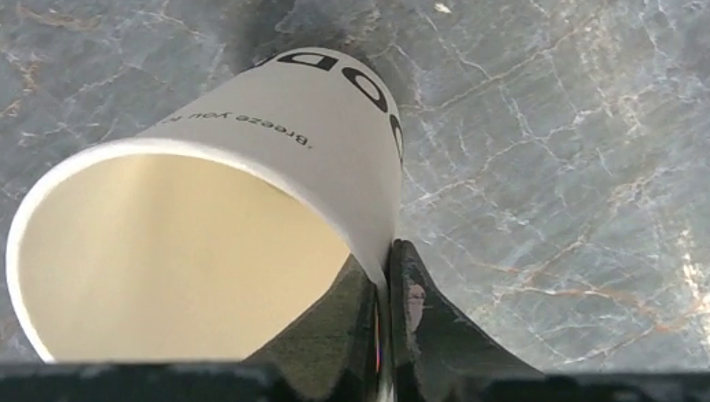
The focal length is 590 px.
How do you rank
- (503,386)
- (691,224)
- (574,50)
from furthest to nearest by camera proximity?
(691,224) → (574,50) → (503,386)

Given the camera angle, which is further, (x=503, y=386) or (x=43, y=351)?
(x=43, y=351)

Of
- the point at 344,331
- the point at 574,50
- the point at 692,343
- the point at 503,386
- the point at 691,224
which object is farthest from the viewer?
the point at 692,343

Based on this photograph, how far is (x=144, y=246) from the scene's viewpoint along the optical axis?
0.546ft

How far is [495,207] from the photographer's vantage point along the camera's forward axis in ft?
0.81

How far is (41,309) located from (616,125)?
20.1 centimetres

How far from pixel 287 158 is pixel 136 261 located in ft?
0.23

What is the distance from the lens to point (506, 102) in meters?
0.22

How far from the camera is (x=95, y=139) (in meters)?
0.24

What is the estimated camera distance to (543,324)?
278mm

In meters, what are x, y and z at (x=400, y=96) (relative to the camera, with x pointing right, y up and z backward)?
(0.018, 0.040, -0.226)

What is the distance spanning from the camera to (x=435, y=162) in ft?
0.79

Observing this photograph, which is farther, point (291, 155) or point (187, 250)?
point (187, 250)

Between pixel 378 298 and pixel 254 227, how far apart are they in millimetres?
88

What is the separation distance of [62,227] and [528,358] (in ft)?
0.74

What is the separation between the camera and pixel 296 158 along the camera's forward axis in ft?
0.39

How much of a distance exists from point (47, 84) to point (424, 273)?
186 millimetres

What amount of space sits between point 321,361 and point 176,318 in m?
0.10

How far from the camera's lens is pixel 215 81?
0.750 ft

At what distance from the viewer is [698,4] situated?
200mm

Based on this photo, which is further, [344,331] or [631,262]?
[631,262]

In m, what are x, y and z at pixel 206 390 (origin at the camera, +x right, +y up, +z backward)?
(-0.008, -0.010, -0.034)

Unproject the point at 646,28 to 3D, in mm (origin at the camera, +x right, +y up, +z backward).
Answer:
(106, 63, -206)
